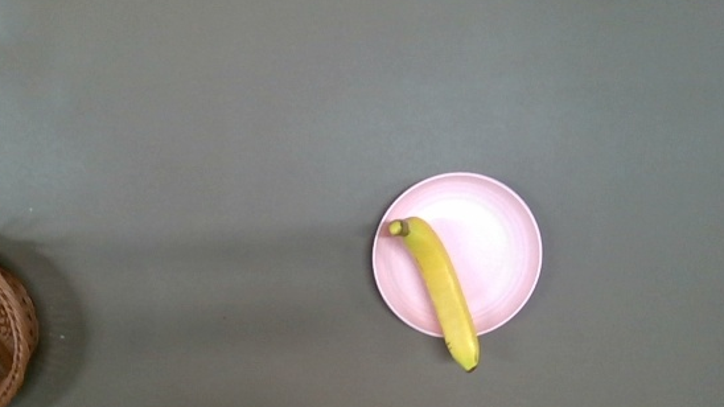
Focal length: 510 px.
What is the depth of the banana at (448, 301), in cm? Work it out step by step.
Real size ≈ 18.1 cm
Edge pixels: (406, 218), (477, 359)
Size in the image = √((477 - 406)² + (359 - 218)²) = 158 px
Distance = focal length × real size / size in the image = 510 × 18.1 / 158 = 58.4 cm
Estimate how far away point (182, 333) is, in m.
0.667
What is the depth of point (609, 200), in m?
0.598
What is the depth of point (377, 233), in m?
0.628
